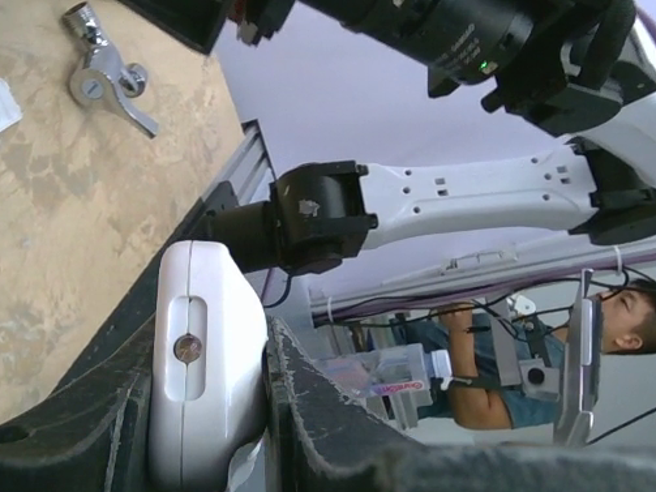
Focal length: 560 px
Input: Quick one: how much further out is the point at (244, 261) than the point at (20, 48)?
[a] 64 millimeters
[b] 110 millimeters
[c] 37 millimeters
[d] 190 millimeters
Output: d
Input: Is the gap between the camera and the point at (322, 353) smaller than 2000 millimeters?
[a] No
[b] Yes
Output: b
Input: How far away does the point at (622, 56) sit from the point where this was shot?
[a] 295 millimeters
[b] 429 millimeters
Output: a
